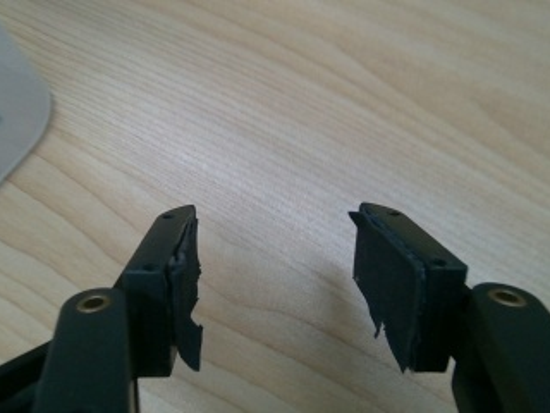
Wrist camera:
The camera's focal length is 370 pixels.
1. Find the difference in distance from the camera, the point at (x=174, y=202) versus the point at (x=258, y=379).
22 mm.
